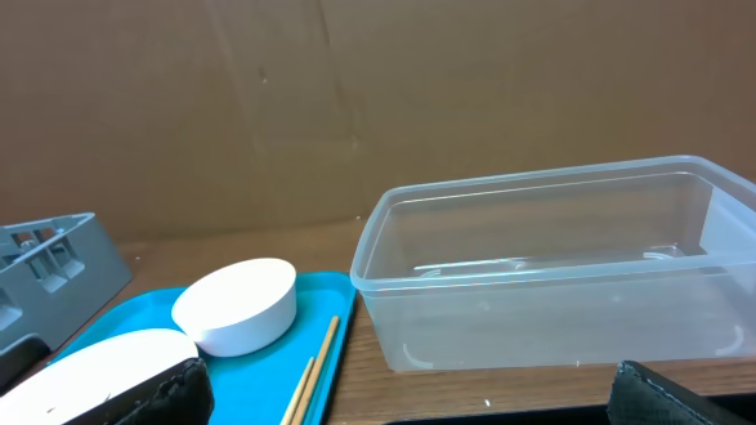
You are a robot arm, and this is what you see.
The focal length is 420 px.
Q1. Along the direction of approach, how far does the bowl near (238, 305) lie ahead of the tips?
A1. About 25 cm along the axis.

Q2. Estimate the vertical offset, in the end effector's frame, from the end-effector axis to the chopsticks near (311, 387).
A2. The gripper should go 19 cm down.

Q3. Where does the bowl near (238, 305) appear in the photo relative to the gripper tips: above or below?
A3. In the photo, the bowl near (238, 305) is above the gripper tips.

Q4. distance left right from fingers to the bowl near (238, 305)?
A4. 16 cm to the left or so.

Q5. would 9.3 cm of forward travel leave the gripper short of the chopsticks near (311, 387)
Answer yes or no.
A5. Yes.

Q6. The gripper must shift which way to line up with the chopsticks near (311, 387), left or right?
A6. Pretty sure it's left.

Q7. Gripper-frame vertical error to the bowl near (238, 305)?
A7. Shift 16 cm down.

